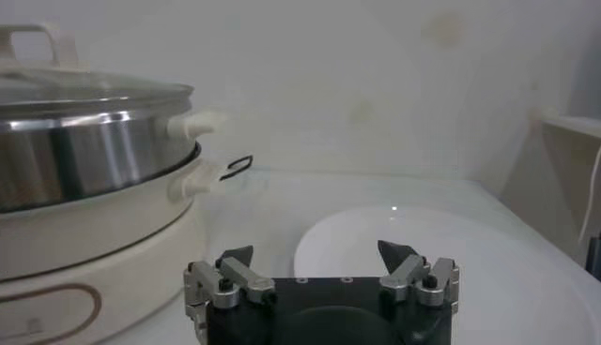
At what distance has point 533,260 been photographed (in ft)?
1.240

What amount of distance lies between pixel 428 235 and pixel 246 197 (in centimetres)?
33.7

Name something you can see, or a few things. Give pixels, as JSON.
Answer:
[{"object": "white plate", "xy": [441, 253]}]

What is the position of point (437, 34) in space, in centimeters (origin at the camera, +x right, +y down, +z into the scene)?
(27.5, -29.5, 62.9)

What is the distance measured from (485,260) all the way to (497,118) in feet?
1.355

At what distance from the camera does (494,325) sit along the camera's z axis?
1.013 feet

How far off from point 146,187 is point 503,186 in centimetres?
77.7

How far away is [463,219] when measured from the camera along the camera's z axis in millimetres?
477

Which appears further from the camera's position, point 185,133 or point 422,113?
point 422,113

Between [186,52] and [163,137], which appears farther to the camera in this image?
[186,52]

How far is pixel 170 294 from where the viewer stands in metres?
0.328

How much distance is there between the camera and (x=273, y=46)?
2.154 feet

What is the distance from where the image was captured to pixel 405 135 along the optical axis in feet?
2.326

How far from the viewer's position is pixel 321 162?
2.441 ft

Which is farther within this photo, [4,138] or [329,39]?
[329,39]

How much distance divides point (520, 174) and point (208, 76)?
763 millimetres

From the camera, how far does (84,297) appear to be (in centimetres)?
25.3

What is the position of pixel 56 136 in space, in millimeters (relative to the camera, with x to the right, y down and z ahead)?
(-172, -29, 214)
